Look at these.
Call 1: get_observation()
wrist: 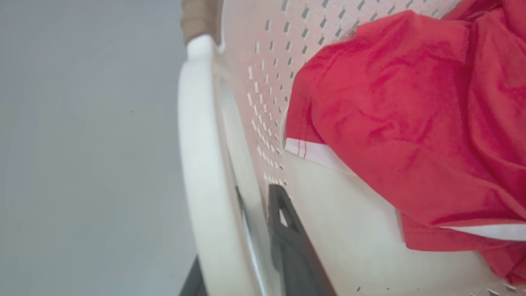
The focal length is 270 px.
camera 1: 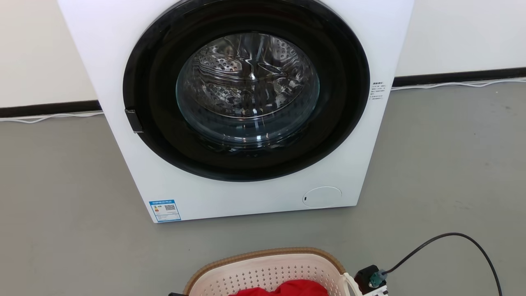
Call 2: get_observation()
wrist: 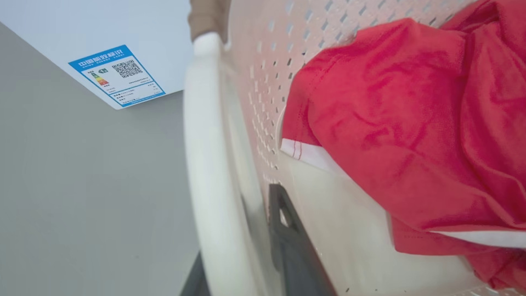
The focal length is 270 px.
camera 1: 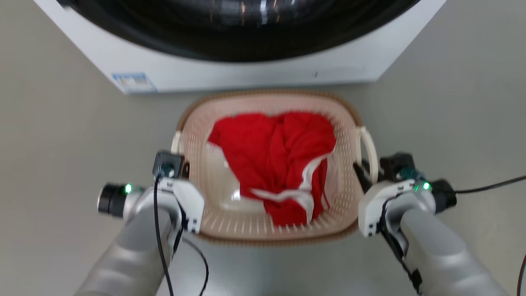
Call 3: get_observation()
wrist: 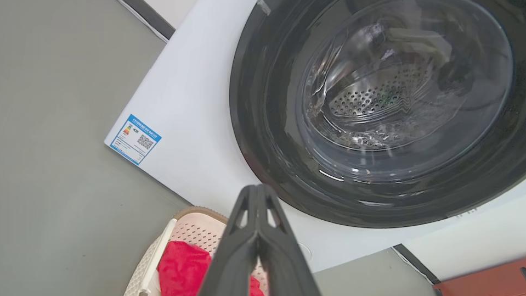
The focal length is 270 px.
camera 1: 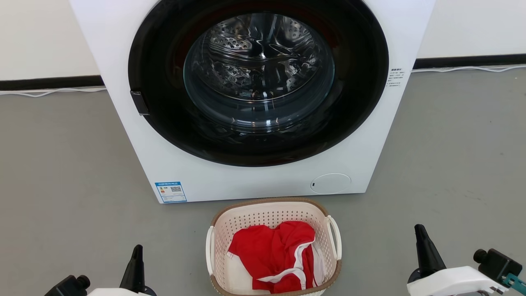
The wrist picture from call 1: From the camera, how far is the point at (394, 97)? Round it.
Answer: Roughly 8in.
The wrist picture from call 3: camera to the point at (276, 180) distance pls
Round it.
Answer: Close to 22in.
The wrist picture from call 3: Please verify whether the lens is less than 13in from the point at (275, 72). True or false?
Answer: False
